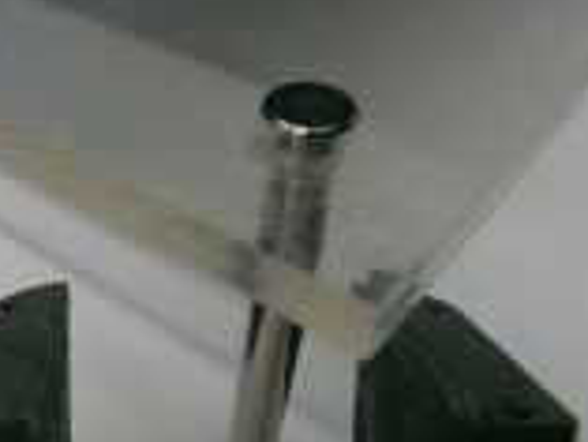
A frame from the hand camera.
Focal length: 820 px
Input: Is the point at column 84, row 252 nearer than 0.1 metres to the camera or not? Return a boolean.
Output: false
Input: Give me the range from the camera to the point at column 529, row 267. (Unit: metres)
Output: 0.143 metres
Input: Compared with the point at column 383, row 428, is the point at column 219, row 372 farther from the camera? Return a boolean.
Output: true
Input: How far into the scene is the point at column 177, row 305, counting from the camera? (Unit: metres)
Output: 0.138 metres
Input: The point at column 88, row 241 and the point at column 496, row 380: which one is nearer to the camera?
Output: the point at column 496, row 380
Input: Report the point-to-point distance between the point at column 177, row 305 and the point at column 219, row 372. (Unit: metres)
Output: 0.015 metres
